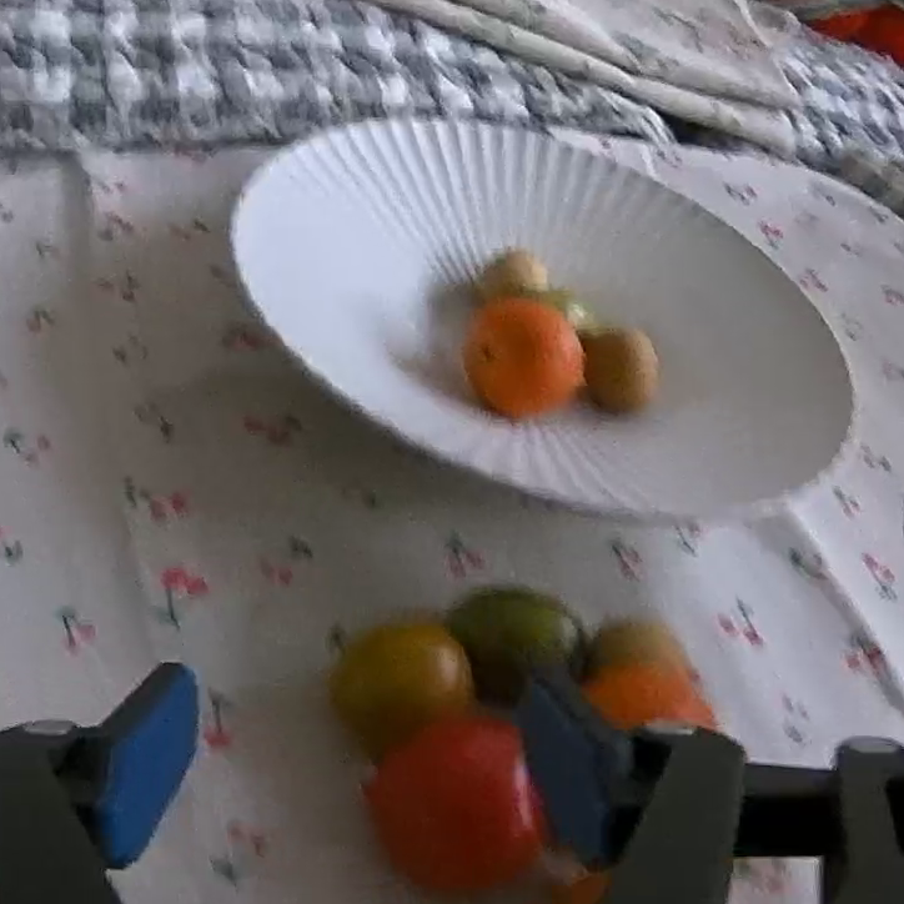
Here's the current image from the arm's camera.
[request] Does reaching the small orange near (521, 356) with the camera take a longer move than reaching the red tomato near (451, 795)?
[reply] Yes.
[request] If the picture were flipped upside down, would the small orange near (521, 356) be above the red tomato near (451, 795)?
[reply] No.
